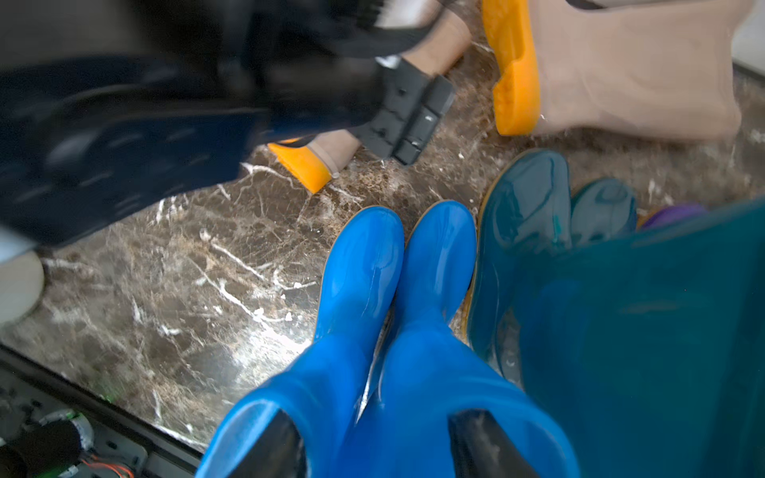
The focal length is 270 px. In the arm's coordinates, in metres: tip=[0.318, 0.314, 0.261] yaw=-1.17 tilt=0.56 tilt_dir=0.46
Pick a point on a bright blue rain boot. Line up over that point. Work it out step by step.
Bright blue rain boot: pixel (365, 284)
Going straight down, the gripper lands at: (389, 300)
Offset right in the picture ≈ -0.023 m
Offset up in the picture ≈ 0.024 m
Picture right, in the arm's axes = (cos(yaw), sin(yaw)) = (cos(-1.17), sin(-1.17)) = (0.390, -0.921)
Picture up, in the arm's axes = (-sin(yaw), cos(yaw)) = (0.921, 0.390)
Move = offset right × picture right + offset up × picture up = -0.023 × (0.390, -0.921) + 0.024 × (0.921, 0.390) = (0.013, 0.031) m
Goal = tip + move = (0.318, 0.314) + (0.013, 0.031) = (0.331, 0.345) m
Distance to move = √(0.013² + 0.031²) = 0.034 m
Lined up to begin with (within 0.02 m)? 0.034 ≥ 0.02, so no
